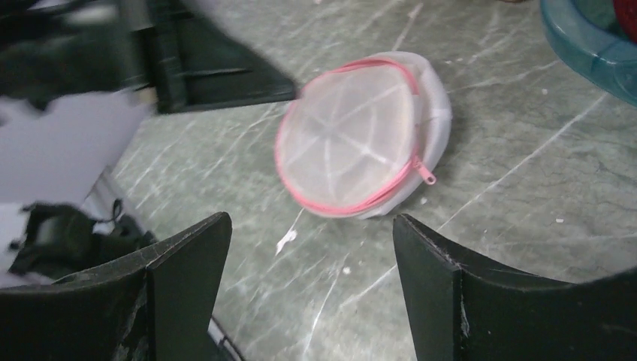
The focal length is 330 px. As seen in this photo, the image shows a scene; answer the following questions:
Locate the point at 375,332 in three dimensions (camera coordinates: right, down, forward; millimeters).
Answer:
(42, 126, 267)

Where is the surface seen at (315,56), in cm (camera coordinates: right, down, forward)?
(-1.2, -16.5, 44.0)

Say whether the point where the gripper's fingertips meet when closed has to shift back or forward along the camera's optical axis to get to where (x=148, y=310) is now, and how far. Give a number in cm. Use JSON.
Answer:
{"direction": "back", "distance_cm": 6.8}

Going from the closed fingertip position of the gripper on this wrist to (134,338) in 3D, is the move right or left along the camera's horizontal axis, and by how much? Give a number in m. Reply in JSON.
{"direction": "left", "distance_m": 0.039}

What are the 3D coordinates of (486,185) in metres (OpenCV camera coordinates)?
(0.130, 0.005, 0.261)

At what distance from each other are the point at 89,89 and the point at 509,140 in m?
0.31

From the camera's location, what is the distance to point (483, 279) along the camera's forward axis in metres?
0.07

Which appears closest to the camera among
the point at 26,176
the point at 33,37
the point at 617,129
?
the point at 33,37

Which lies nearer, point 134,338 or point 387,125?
point 134,338

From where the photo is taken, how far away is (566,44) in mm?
189

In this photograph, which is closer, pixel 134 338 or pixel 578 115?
pixel 134 338

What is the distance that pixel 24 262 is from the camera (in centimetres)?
36.4

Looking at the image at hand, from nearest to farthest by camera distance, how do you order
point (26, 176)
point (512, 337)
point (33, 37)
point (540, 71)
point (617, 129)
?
point (512, 337)
point (33, 37)
point (617, 129)
point (540, 71)
point (26, 176)

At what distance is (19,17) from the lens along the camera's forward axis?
196 millimetres

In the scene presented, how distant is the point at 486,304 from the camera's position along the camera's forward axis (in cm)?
6.5

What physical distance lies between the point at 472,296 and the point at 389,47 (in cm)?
35.3

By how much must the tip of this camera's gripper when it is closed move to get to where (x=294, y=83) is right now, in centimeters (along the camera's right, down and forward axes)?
(-1.6, -8.6, 8.0)

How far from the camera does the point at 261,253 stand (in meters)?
0.37

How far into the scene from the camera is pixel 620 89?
17.5 cm

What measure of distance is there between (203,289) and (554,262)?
0.23 m

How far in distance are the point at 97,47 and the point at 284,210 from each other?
9.00 inches

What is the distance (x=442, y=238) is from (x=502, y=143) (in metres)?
0.20

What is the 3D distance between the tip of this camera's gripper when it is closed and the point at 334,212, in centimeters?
15.2

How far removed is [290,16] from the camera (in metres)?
0.51

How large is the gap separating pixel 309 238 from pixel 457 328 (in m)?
0.27

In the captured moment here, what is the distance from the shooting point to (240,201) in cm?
41.7

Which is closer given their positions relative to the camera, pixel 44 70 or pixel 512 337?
pixel 512 337
